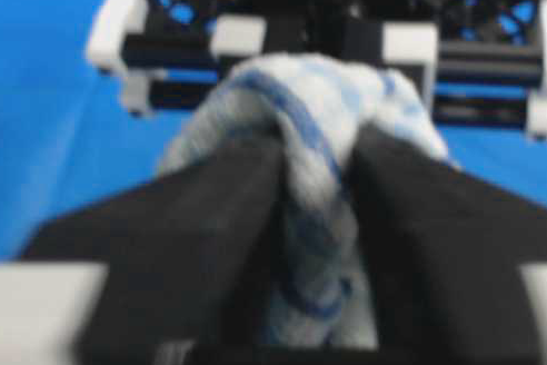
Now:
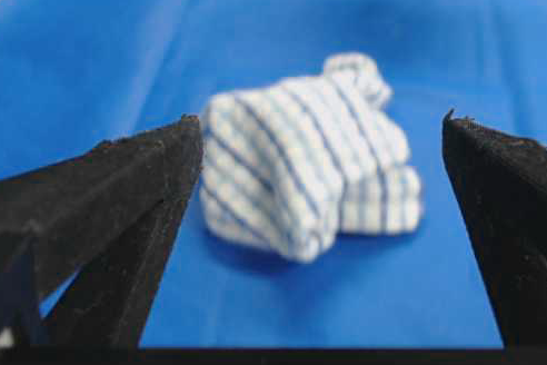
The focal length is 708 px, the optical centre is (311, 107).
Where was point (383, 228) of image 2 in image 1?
out of view
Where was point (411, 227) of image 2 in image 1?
out of view
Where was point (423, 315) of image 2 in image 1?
out of view
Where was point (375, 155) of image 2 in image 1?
out of view
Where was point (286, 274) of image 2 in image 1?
out of view
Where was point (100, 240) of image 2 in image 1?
on the gripper
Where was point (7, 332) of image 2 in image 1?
on the gripper
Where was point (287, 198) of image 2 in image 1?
out of view
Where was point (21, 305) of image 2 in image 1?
on the gripper
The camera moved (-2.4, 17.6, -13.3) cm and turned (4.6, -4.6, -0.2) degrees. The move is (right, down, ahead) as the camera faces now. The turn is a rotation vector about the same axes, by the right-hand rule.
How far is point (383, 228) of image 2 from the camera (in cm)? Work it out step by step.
In image 1: out of view, so can't triangulate
Depth by eye ≈ 43.6 cm
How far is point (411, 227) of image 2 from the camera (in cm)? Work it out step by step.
In image 1: out of view, so can't triangulate
Depth by eye ≈ 44.2 cm
